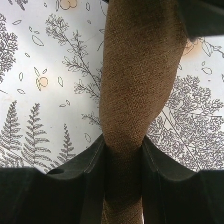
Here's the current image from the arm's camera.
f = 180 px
[request] What's the camera's distance to the roll at [134, 70]? In cm, please. Roughly is fine. Format: JSON
[reply] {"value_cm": 10}
[request] How far is point [123, 157] from where the picture was taken? In cm, please. Roughly is fine. Format: JSON
[reply] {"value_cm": 11}
[request] How far from the camera would you say point [108, 105] is? In cm, please. Roughly is fine. Format: JSON
[reply] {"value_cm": 11}
[request] How far from the camera would you say point [137, 193] is? In cm, please. Roughly is fine. Format: JSON
[reply] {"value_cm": 11}
[request] Where along the depth axis is point [107, 102], counting from the camera? In cm, please. Roughly is fine. Format: JSON
[reply] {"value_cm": 11}
[request] Distance from point [108, 105] to point [193, 70]? In cm, please. Roughly is fine. Format: JSON
[reply] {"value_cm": 8}
[request] quick q: point [2, 106] farther from cam than point [193, 70]? Format: JSON
[reply] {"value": true}
[request] Compute the depth of point [120, 62] in camera coordinates. In cm, please. Roughly is fine. Format: JSON
[reply] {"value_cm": 10}
